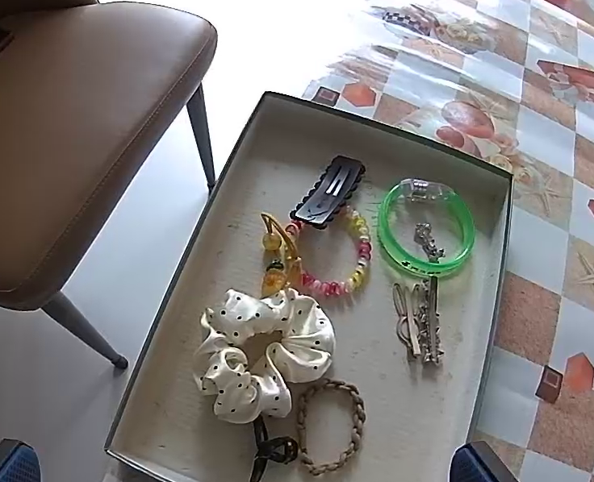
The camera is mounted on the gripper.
Query: Which has the larger depth value, the point at [441, 481] or the point at [240, 192]?
(A) the point at [441, 481]
(B) the point at [240, 192]
Result: B
Query: distance the point at [441, 481] and the point at [16, 84]
(A) 14.6 centimetres
(B) 6.8 centimetres
(C) 68.1 centimetres
(D) 31.5 centimetres
Result: C
Query: Which sits further from the lens, the point at [39, 303] or the point at [493, 371]?
(A) the point at [493, 371]
(B) the point at [39, 303]
Result: B
Query: Which lies at the greater depth: the point at [119, 53] or the point at [264, 16]?
(A) the point at [119, 53]
(B) the point at [264, 16]
Result: B
Query: Please report the distance between the lens and the point at [16, 84].
(A) 28.3 centimetres
(B) 121.9 centimetres
(C) 58.7 centimetres
(D) 252.9 centimetres
Result: C
Query: What's the straight distance from the point at [240, 192] over to the point at [119, 53]?
(A) 82.3 centimetres
(B) 17.7 centimetres
(C) 38.1 centimetres
Result: C
